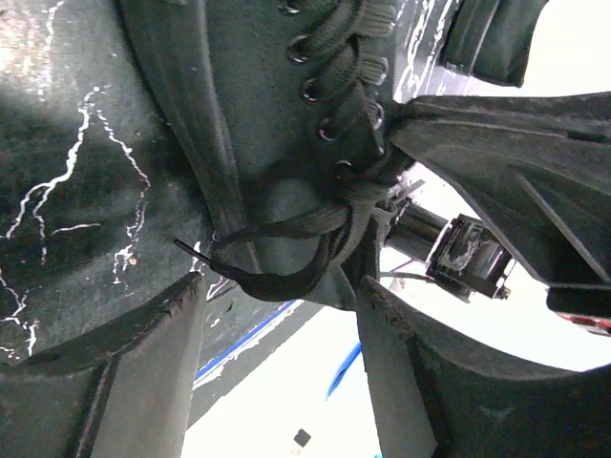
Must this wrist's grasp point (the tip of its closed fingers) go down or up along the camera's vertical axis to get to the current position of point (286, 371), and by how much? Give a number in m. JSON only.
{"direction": "down", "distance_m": 0.140}

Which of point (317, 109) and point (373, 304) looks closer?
point (373, 304)

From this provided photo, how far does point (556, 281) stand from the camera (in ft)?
0.477

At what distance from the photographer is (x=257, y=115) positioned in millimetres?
131

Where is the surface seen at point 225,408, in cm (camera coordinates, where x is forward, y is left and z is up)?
(34.1, 6.7, -15.1)

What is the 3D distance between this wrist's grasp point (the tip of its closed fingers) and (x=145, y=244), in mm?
58

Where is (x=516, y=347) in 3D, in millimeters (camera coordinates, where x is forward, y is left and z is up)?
(765, -385, -217)

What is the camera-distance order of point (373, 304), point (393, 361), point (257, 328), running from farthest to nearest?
point (257, 328) → point (373, 304) → point (393, 361)

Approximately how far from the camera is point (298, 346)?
448 millimetres

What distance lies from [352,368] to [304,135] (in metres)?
0.795

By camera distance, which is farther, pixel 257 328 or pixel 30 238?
pixel 257 328

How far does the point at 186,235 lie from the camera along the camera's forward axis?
18.3 centimetres

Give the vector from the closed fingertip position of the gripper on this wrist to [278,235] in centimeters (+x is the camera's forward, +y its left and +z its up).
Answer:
(0.4, 0.1, 1.7)

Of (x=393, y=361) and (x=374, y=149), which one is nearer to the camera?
(x=393, y=361)

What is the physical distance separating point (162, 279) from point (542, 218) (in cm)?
15.2

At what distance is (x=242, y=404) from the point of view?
37.8 centimetres

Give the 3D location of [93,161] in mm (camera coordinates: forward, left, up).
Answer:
(124, 66, 21)

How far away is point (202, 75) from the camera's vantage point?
0.369 ft

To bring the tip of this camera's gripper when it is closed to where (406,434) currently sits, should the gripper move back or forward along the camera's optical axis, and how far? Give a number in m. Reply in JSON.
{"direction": "back", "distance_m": 0.061}

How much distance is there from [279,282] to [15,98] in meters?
0.096

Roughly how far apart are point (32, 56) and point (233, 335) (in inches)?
8.69

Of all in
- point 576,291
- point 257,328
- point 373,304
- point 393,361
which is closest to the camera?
point 393,361

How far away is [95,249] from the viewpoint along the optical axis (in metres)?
0.142

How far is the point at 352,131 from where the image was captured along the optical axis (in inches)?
5.79

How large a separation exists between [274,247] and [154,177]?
0.060 metres

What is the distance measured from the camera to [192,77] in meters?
0.113
